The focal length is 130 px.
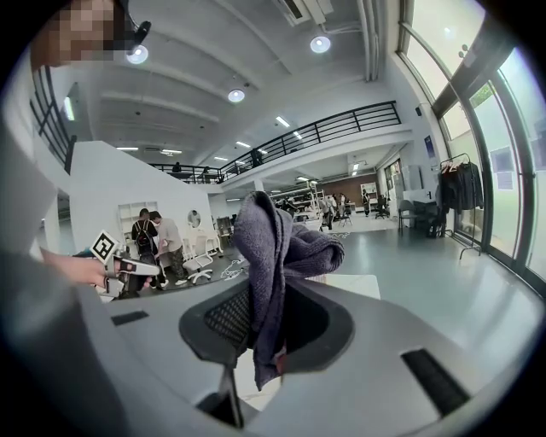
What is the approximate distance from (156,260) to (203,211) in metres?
2.40

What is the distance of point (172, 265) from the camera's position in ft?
8.73

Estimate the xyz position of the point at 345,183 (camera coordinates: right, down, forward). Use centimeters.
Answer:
(392.4, -164.4, 610.4)

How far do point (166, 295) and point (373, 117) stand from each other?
6482mm

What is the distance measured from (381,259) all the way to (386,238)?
114.4cm

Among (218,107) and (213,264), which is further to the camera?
(218,107)

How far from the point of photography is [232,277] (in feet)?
7.06

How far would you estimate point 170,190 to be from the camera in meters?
3.15

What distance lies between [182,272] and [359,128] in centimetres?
607.9

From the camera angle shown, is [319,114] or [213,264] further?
[319,114]

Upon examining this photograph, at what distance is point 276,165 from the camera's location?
4390mm

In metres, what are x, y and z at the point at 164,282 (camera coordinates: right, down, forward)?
(-2.279, 1.463, 2.064)

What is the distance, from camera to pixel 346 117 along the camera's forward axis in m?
3.05

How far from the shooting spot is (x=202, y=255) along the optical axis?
2.22 meters

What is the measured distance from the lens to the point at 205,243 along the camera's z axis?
240.1cm

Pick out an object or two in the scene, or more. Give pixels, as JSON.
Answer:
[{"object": "cloth", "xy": [275, 248]}]

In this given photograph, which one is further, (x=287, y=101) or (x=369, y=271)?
(x=287, y=101)

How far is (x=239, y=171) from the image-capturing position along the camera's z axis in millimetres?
6077
